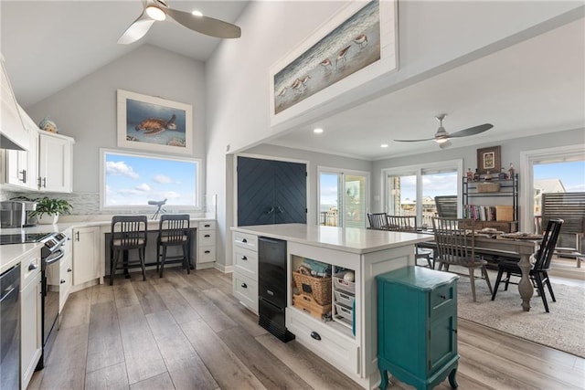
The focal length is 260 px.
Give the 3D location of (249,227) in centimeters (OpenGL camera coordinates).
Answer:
(-48, -36, -291)

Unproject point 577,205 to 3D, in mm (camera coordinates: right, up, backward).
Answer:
(4669, -180, -4336)

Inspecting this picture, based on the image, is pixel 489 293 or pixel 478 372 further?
pixel 489 293

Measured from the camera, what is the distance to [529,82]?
9.20 feet

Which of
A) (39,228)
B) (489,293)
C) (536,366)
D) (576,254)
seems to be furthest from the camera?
(576,254)

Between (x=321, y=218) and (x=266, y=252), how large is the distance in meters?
3.78

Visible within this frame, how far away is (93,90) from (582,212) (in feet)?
26.9

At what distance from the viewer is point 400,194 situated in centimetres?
688

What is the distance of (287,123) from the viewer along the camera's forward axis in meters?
2.99

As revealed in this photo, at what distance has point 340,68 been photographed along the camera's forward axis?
2.32 meters

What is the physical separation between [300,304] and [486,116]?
3847 millimetres

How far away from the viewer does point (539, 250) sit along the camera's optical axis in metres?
2.88

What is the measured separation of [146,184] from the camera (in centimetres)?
483

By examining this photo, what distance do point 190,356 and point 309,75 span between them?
2.73 meters

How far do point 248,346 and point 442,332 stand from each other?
1.44 meters

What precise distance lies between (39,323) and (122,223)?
2.21 meters

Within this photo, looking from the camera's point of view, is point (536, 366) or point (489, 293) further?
point (489, 293)

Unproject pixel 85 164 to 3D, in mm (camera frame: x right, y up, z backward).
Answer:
(-3331, 485, -4254)

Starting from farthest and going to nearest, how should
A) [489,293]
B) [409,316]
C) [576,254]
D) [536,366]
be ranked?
[576,254] > [489,293] > [536,366] > [409,316]

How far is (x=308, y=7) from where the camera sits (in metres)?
2.76

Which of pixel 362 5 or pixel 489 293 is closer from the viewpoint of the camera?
pixel 362 5

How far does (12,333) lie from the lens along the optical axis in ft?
4.34

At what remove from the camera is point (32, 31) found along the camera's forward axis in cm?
263
